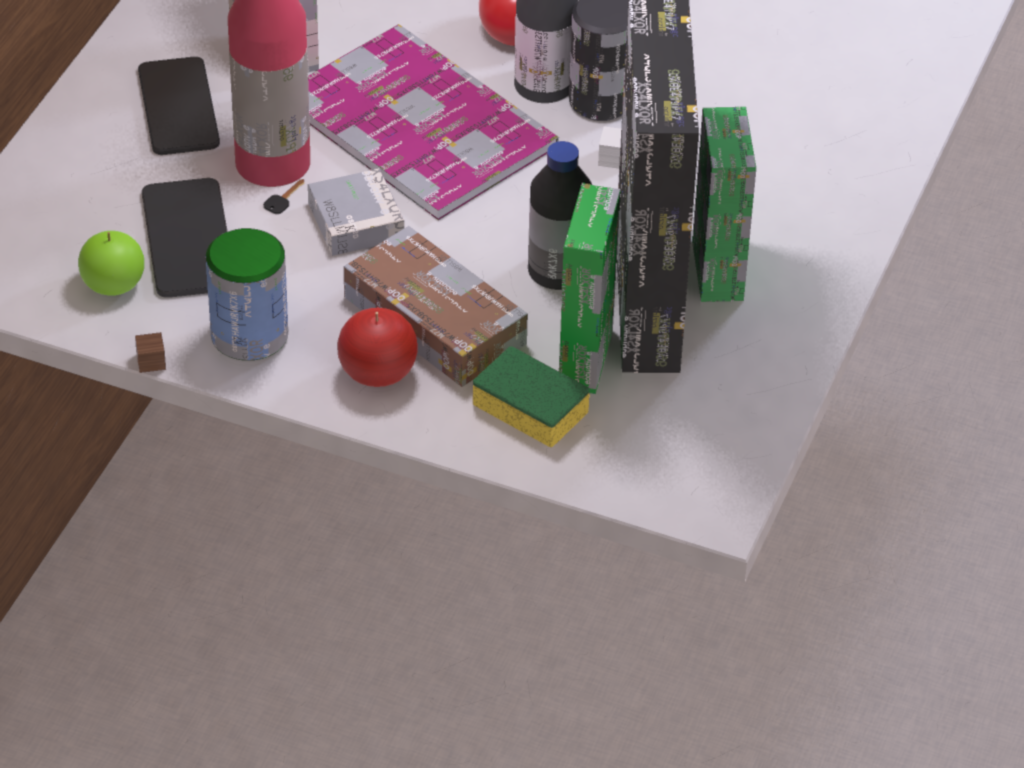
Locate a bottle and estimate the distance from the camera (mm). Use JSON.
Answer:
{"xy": [553, 212], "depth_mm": 3132}

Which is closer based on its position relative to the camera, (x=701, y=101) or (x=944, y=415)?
(x=701, y=101)

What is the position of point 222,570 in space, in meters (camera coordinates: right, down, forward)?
(-0.351, 0.226, 4.005)

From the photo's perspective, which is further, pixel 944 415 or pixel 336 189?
pixel 944 415

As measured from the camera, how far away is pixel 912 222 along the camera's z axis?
10.845ft

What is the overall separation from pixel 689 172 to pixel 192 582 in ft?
4.117

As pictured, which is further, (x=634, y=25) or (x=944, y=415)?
(x=944, y=415)

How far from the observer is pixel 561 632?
12.946 feet

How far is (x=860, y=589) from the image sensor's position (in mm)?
4003

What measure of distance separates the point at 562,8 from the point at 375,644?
3.089ft

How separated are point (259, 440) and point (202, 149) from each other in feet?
2.893

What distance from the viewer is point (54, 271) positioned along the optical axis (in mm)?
3208

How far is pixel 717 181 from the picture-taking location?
308.3cm

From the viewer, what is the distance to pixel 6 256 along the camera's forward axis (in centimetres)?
322.1

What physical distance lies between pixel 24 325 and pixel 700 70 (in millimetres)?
770

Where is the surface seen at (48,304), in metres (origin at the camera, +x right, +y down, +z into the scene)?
(-0.446, -0.076, 3.175)

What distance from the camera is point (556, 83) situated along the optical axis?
338.1 cm

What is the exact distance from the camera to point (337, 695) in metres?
3.871

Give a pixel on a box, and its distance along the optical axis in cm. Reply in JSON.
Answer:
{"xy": [656, 184], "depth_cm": 295.4}
